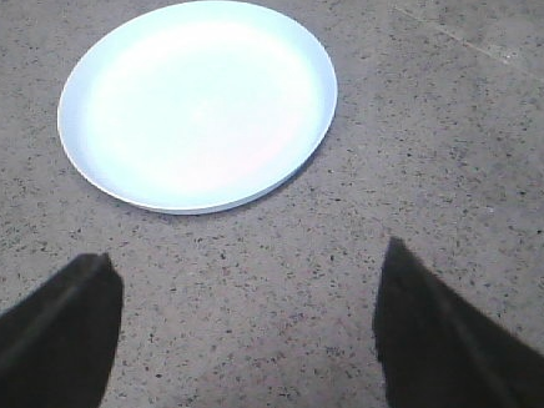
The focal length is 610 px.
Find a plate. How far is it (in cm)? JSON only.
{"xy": [201, 102], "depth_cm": 41.8}
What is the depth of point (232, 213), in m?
0.364
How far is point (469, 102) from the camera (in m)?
0.398
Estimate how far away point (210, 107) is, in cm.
41.4
